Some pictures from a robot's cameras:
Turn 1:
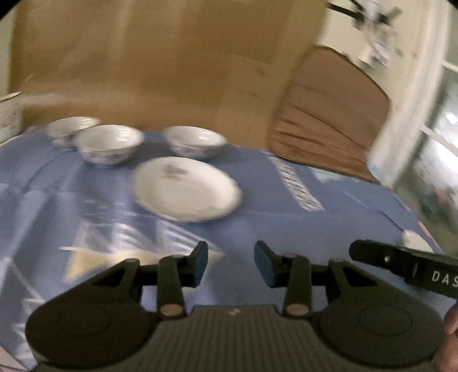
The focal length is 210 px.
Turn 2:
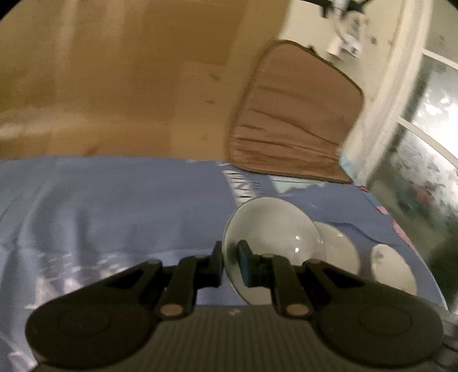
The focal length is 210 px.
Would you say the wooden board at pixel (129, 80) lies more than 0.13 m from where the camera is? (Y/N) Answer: Y
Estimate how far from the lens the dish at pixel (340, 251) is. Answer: 0.228 m
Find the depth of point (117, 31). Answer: 0.251 m
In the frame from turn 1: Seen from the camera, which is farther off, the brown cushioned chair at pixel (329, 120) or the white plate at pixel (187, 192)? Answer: the brown cushioned chair
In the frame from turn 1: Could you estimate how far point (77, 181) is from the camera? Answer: 0.194 m
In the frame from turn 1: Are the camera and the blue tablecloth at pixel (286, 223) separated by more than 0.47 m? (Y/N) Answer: N
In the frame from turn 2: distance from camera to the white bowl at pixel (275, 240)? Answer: 0.174 m
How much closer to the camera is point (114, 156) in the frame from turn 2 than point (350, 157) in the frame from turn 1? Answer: 0.219 m
